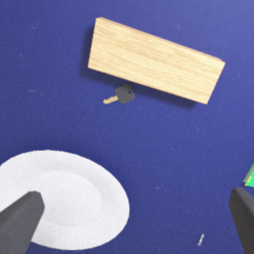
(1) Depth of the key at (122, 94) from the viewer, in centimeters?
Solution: The camera is 34.1 centimeters from the key at (122, 94).
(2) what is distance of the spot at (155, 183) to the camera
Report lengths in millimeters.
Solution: 414 millimeters.
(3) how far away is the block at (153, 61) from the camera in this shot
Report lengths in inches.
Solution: 11.4 inches or so.
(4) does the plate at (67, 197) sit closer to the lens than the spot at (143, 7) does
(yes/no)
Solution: No
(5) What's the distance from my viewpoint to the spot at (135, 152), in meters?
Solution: The spot at (135, 152) sits about 0.388 meters away.
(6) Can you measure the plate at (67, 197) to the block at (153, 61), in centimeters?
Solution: roughly 30.1 centimeters
